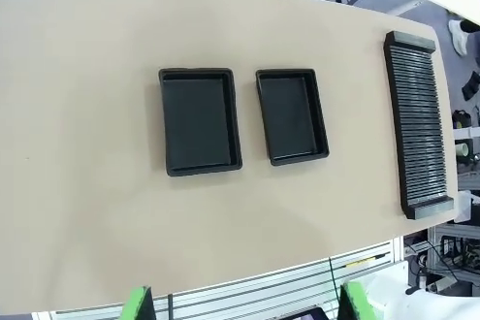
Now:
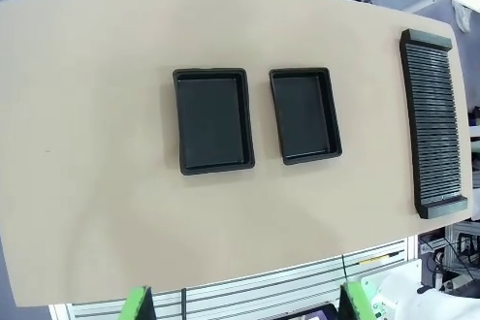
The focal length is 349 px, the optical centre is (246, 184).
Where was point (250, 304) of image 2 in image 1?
[238, 309]
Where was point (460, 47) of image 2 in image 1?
[442, 51]
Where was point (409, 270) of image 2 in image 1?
[396, 271]
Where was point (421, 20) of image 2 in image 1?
[405, 23]
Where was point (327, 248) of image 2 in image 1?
[314, 251]
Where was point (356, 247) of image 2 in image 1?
[343, 250]
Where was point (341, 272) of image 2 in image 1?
[329, 274]
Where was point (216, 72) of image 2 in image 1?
[203, 72]
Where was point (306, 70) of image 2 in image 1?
[293, 71]
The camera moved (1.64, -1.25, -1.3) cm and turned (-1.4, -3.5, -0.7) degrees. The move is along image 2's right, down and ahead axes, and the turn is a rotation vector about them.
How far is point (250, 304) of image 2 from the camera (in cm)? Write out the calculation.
In image 1: (238, 309)
Lens distortion: too large to triangulate
Depth by eye ~ 84.0 cm
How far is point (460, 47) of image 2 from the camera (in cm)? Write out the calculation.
In image 1: (442, 51)
Lens distortion: too large to triangulate
Depth by eye ~ 213.5 cm
